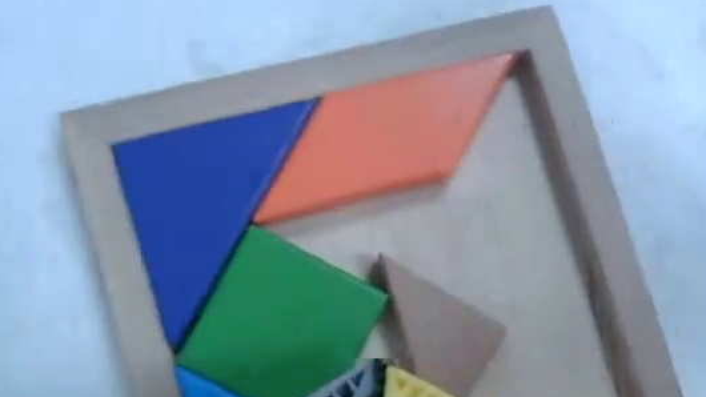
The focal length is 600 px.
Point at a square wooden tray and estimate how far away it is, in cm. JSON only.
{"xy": [596, 220], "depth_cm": 15.2}
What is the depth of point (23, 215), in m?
0.143
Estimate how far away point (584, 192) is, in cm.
15.2
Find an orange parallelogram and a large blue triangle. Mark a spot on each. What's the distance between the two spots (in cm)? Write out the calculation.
Orange parallelogram: pixel (386, 133), depth ≈ 14.5 cm
Large blue triangle: pixel (195, 199), depth ≈ 13.9 cm
Difference in the image plane ≈ 4.7 cm
Depth difference = 14.5 - 13.9 = 0.6 cm
Total distance = sqrt(difference in the image plane^2 + depth difference^2) = sqrt(4.7^2 + 0.6^2) = 4.7 cm
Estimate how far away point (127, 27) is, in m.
0.149
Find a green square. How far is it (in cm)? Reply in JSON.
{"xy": [280, 320], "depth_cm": 13.9}
